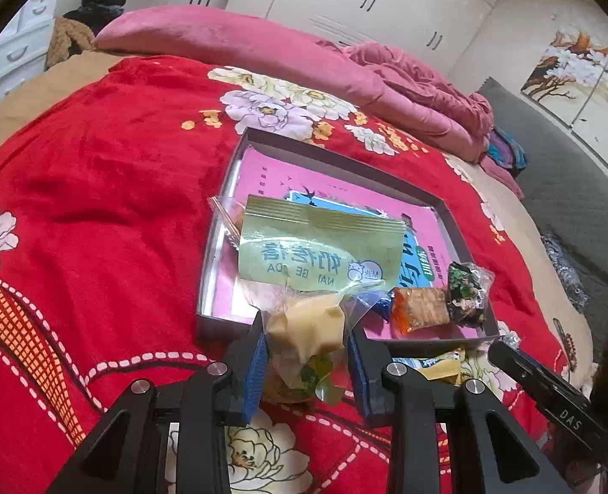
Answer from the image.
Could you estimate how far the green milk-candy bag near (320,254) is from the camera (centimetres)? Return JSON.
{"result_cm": 11.5}
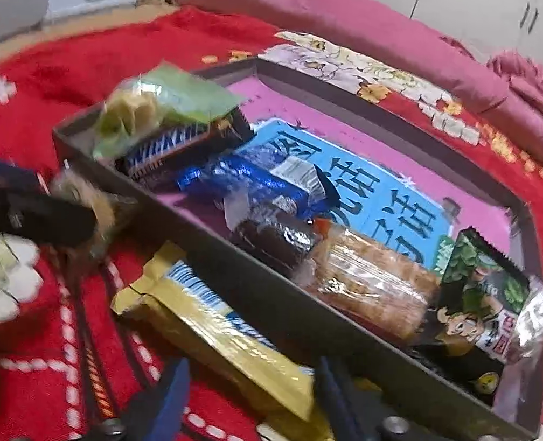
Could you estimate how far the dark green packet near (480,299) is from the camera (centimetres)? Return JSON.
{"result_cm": 11.2}
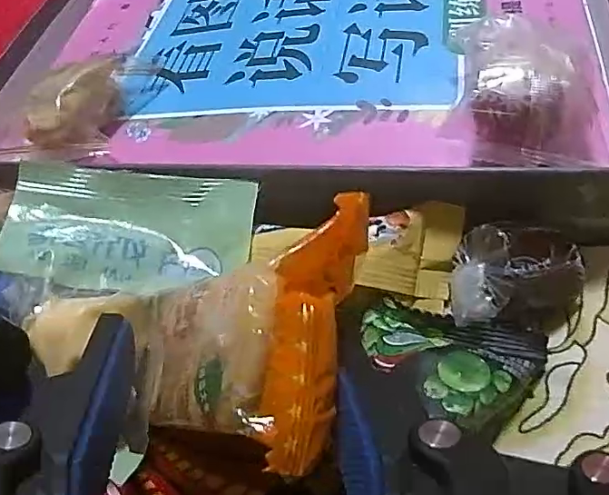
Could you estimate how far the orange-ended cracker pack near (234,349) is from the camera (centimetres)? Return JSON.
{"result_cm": 12.3}
